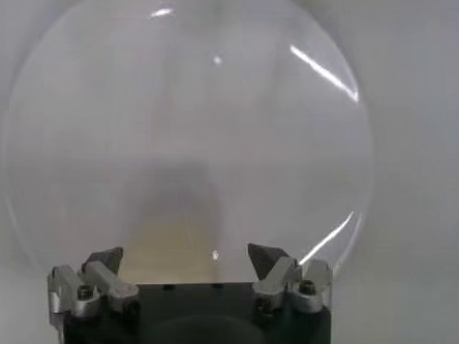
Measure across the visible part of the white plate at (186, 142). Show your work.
Real span: about 32.2 cm
Edge pixels: (5, 133), (369, 133)
Span in pixels = 369 - 5 = 364 px
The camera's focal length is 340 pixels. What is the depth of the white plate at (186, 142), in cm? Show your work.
Distance from the camera = focal length * real span / span in pixels = 340 * 32.2 / 364 = 30.1 cm
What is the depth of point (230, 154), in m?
0.31
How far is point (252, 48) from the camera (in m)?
0.32
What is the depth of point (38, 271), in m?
0.30
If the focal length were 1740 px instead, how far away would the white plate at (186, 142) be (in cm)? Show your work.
Distance from the camera = focal length * real span / span in pixels = 1740 * 32.2 / 364 = 153.9 cm
